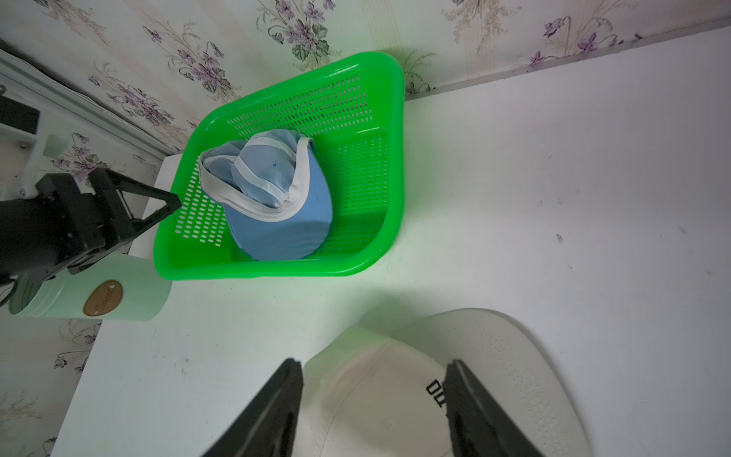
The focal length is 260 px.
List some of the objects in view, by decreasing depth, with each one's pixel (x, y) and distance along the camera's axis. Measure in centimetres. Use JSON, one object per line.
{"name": "light green cylindrical container", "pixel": [118, 286], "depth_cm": 41.1}
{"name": "blue cap", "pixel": [271, 187], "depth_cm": 39.7}
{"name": "green plastic basket", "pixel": [351, 107], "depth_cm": 38.0}

